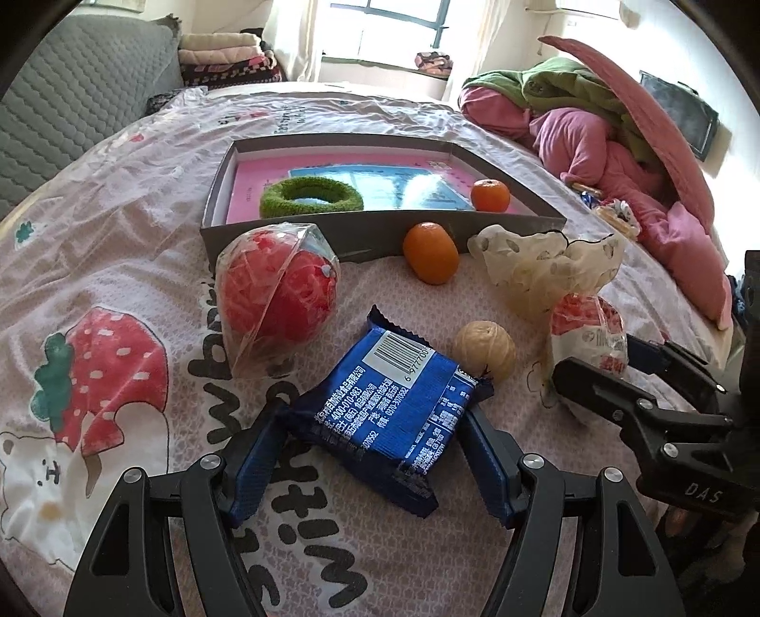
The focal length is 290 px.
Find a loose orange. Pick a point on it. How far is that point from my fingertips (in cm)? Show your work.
Where the fingertips would meet: pixel (375, 402), depth ≈ 13.1 cm
Loose orange: pixel (431, 253), depth ≈ 16.3 cm
Ahead = object depth − fingertip depth = 16.3 − 13.1 = 3.2 cm
Right of the fingertips ≈ 3.2 cm
Down from the fingertips ≈ -7.6 cm
Straight-line distance = √(ahead² + right² + down²) = √(3.2² + 3.2² + (-7.6)²) = 8.8 cm
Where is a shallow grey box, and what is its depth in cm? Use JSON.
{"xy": [380, 233], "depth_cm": 17.5}
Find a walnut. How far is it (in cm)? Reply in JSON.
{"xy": [485, 350], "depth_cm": 12.5}
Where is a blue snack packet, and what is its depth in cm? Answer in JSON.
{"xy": [394, 408], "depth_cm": 9.7}
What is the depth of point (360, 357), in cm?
11.0
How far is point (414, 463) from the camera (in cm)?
8.6
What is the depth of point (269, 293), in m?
0.090
